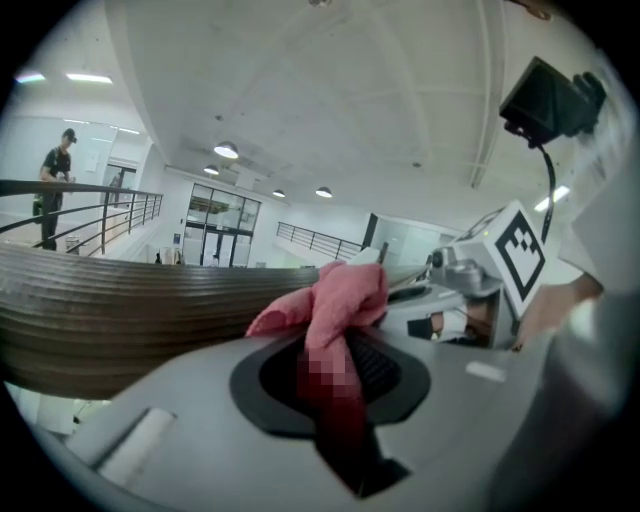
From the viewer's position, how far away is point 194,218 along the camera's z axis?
5.357 meters

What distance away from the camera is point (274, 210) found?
8.054m

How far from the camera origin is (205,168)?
3.899 metres

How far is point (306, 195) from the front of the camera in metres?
6.716

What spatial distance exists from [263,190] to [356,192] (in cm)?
475.2

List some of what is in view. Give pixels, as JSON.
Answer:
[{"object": "cloth", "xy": [339, 299]}, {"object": "rail", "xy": [121, 301]}]

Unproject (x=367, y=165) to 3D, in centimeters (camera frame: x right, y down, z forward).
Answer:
(147.4, -265.5, 428.6)

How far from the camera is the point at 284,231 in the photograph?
787.8 centimetres

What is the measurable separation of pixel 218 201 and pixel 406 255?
8462 millimetres

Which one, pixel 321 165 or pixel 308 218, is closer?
pixel 321 165

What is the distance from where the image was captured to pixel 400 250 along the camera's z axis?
5520 mm

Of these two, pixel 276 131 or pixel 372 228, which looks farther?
pixel 372 228

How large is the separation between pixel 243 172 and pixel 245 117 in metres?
2.165

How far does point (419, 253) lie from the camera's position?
510.8cm

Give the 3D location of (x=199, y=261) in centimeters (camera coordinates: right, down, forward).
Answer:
(-577.2, 59.8, 596.8)

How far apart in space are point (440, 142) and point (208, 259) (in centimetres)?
940.1

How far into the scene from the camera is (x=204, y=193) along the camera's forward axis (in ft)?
17.684

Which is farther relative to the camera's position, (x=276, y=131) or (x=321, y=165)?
(x=321, y=165)
